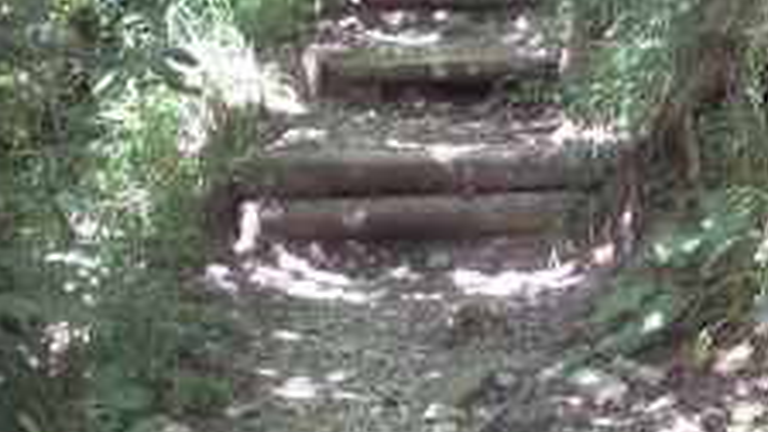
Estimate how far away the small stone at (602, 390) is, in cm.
434.4
